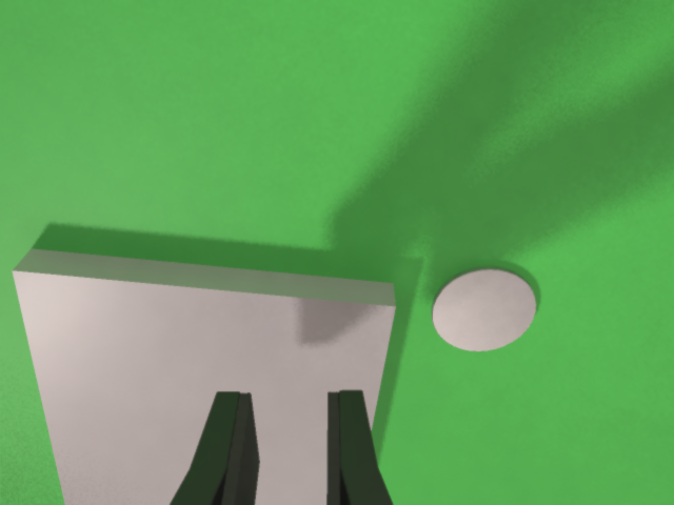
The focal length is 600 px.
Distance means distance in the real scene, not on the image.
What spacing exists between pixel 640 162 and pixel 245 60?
0.085 meters

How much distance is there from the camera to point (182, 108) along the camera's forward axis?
4.85 inches

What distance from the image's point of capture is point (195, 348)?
0.146 m

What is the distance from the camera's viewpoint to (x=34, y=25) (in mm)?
115

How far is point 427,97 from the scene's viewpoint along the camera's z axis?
12.1 centimetres

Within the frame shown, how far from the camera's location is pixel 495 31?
0.114 m

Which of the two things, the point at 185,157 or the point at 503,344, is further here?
the point at 503,344

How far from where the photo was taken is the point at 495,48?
116mm

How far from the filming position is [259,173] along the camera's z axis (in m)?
0.131

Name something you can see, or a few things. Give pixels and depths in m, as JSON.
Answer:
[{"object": "coin", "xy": [483, 308], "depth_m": 0.147}, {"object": "tile", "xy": [181, 346], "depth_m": 0.146}]

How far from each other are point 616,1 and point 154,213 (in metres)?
0.104

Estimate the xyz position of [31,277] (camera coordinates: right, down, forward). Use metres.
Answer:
(-0.069, 0.006, 0.135)

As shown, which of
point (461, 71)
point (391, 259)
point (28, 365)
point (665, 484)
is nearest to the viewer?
point (461, 71)

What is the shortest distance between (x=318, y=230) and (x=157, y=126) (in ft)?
0.136

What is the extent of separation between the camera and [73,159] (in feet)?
0.426

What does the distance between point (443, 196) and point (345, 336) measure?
0.132 feet

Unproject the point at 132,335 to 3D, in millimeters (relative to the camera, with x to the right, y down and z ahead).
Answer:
(-49, 20, 144)

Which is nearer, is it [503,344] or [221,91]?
[221,91]
